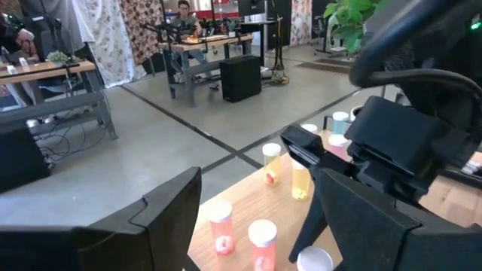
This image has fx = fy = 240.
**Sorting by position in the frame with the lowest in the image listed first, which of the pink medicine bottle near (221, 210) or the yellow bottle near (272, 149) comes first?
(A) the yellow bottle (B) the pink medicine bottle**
(B)

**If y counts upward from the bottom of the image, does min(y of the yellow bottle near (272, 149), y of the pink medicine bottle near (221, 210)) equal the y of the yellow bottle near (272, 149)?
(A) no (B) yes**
(A)

